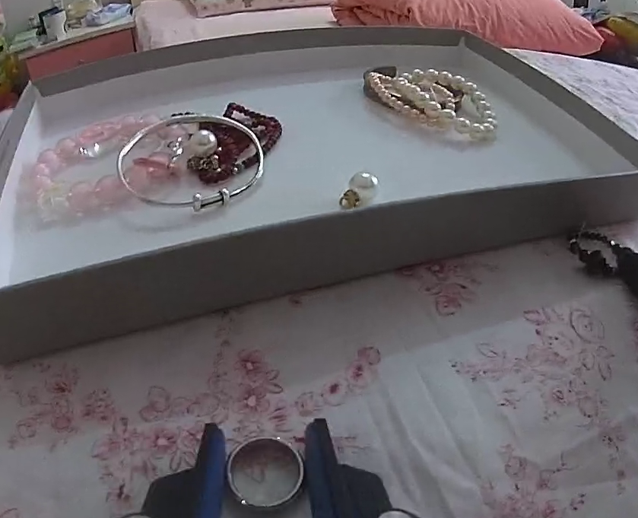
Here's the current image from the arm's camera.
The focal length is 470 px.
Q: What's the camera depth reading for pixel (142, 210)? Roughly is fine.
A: 19 cm
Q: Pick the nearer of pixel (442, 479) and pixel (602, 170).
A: pixel (442, 479)
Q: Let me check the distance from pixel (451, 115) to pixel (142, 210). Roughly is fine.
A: 17 cm
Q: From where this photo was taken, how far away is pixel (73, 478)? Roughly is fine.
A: 11 cm
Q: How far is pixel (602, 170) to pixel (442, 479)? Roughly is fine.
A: 22 cm
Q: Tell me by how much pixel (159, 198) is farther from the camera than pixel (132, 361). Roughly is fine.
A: 6 cm
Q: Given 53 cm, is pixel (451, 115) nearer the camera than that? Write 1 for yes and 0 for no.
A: 1
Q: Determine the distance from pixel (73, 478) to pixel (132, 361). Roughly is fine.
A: 4 cm
